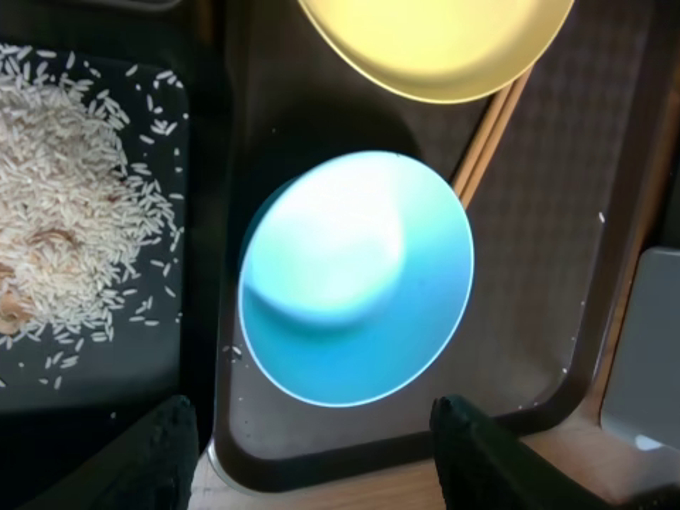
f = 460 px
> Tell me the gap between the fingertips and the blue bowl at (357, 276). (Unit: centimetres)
16.4 cm
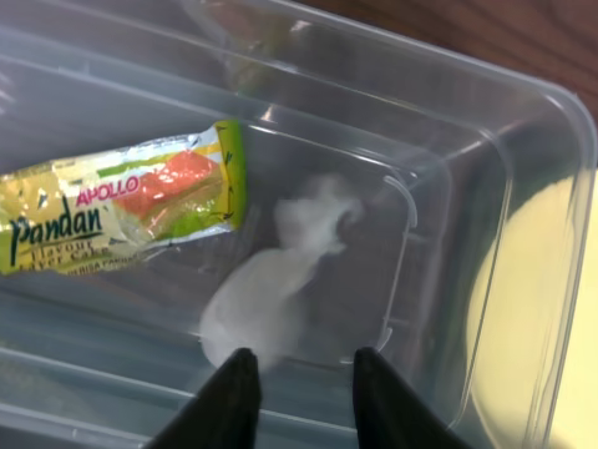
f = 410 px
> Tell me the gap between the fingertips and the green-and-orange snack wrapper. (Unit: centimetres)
13.9 cm
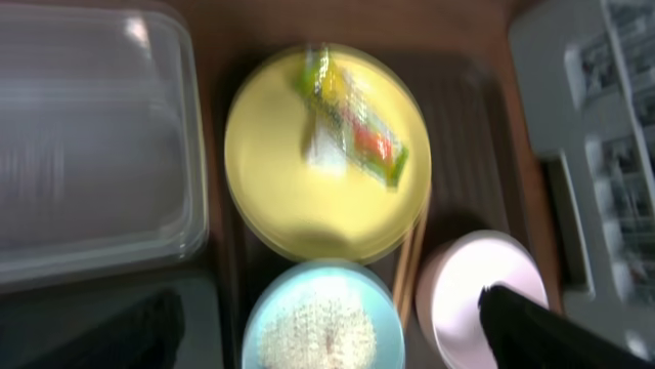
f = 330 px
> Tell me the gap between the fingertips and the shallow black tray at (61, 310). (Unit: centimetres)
23.7 cm
